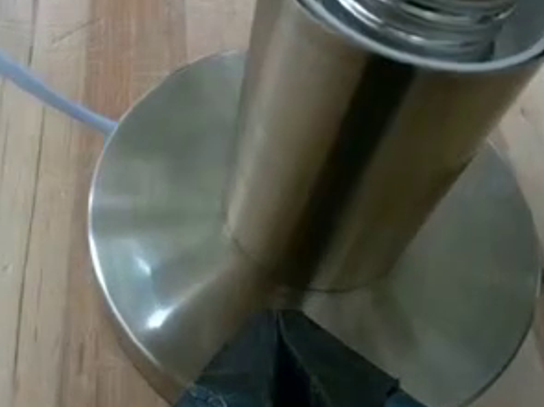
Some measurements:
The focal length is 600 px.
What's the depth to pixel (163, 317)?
12.0 cm.

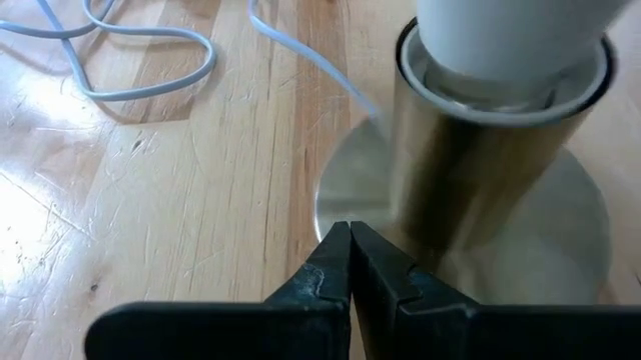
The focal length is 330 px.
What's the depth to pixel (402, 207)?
11.4 cm.

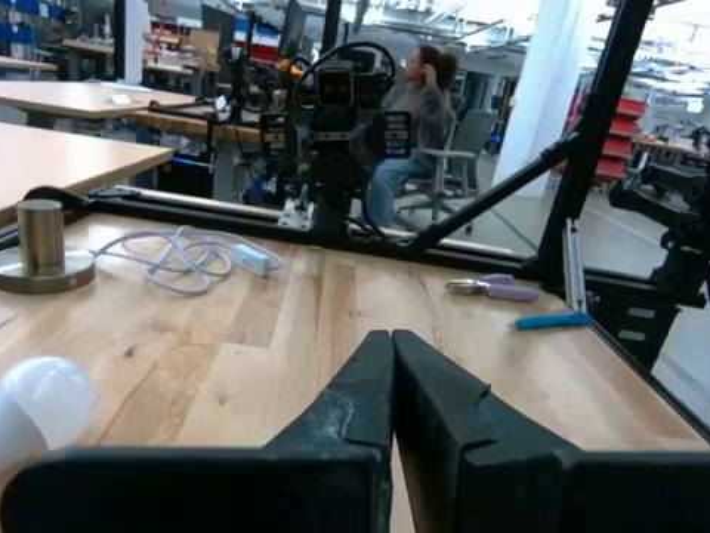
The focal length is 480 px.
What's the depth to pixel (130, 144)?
128.9 cm.

